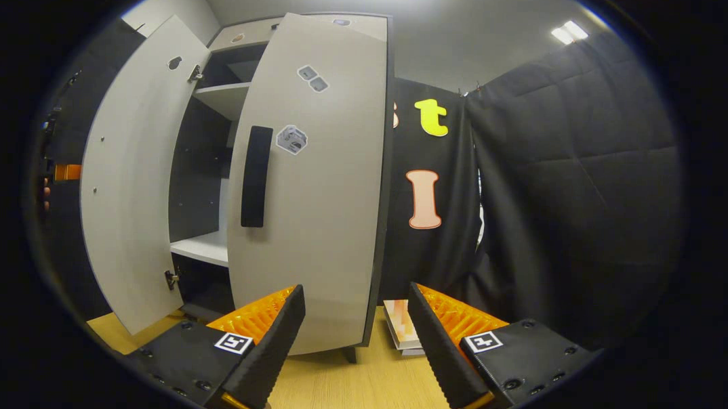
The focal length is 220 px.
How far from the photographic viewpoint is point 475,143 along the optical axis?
1.01 m

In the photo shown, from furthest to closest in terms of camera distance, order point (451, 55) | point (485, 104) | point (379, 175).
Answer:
1. point (451, 55)
2. point (485, 104)
3. point (379, 175)

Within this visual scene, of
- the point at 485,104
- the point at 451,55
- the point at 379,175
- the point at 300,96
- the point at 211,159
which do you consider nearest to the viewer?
the point at 300,96

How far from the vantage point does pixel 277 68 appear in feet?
0.86

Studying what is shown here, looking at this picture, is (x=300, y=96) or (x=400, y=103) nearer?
(x=300, y=96)

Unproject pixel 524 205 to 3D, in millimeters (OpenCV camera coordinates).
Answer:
(664, 13, 713)

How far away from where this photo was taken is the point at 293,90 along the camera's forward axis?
0.917 feet

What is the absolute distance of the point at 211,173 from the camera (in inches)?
20.55

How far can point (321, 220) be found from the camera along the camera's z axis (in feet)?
1.05

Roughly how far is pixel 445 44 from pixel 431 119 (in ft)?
2.58

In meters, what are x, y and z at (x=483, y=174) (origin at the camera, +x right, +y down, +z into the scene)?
(0.607, -0.167, 0.962)

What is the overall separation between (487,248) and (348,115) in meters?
0.98

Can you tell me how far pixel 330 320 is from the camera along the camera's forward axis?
13.30 inches

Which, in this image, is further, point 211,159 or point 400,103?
point 400,103

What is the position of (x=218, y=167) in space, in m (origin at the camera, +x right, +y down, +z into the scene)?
(-0.458, -0.128, 0.559)

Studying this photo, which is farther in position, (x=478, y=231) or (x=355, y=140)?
(x=478, y=231)

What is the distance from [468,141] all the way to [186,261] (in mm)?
1347

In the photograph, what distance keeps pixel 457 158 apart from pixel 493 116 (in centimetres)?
33.1

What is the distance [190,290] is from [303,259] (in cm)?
45.9

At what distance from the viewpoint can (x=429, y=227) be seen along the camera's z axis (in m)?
0.94

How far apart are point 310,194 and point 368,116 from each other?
18.1cm

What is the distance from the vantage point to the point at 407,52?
107.6cm

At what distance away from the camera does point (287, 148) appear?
28.7 centimetres
